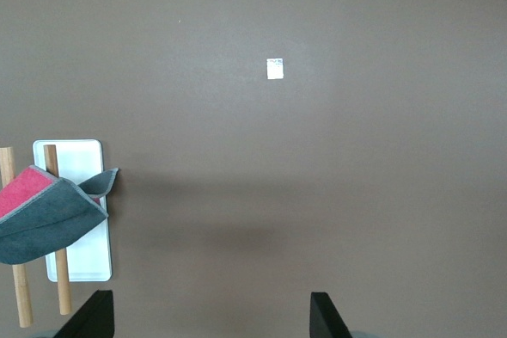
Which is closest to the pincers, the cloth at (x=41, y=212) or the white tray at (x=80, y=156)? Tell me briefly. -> Pretty sure it's the cloth.
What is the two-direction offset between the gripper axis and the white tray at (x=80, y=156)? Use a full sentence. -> It's 0.239 m to the left and 0.055 m up in the gripper's frame.
